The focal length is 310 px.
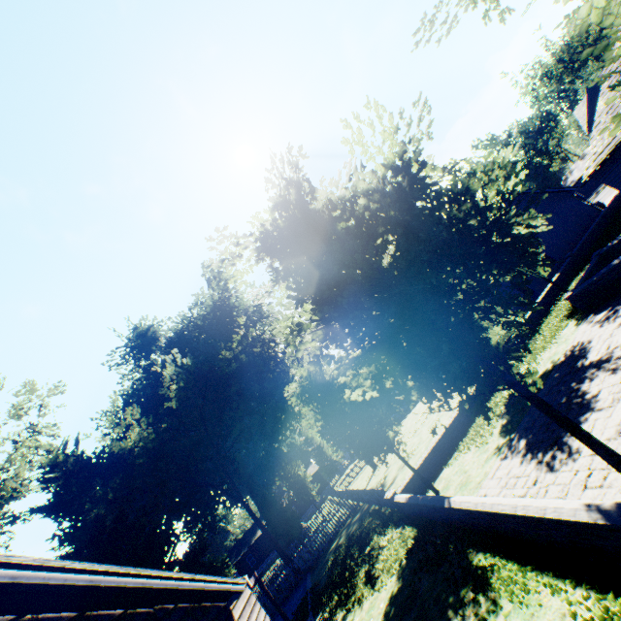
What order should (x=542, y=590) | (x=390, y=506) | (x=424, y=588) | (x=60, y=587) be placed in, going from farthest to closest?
(x=390, y=506) > (x=424, y=588) > (x=542, y=590) > (x=60, y=587)

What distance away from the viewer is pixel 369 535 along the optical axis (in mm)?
15898

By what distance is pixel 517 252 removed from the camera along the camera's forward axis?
4734mm

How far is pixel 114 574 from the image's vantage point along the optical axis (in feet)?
14.4

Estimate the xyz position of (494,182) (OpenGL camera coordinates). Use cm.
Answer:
(272, 189, -459)

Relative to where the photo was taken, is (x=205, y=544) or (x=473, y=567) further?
(x=205, y=544)

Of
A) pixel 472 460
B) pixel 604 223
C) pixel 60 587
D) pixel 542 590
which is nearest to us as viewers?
pixel 60 587

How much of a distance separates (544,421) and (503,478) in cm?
217

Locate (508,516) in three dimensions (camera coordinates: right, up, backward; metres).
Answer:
(3.98, -4.13, -6.23)

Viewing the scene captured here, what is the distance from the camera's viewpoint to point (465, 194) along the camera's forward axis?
17.7 feet

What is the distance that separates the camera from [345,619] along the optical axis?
10953 mm

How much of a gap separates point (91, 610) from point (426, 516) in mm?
10544

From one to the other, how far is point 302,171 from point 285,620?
52.4ft

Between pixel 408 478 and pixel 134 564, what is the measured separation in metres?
26.1

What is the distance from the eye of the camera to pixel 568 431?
16.7 feet

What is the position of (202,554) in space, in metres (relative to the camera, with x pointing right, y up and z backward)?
(-10.34, -23.32, -29.67)

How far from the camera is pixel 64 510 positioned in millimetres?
28703

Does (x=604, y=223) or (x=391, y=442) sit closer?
(x=391, y=442)

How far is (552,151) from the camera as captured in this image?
77.9m

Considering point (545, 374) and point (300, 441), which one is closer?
point (545, 374)

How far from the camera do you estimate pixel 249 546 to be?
53.3 metres

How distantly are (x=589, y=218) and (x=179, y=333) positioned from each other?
44811 mm

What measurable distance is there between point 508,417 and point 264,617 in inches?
423
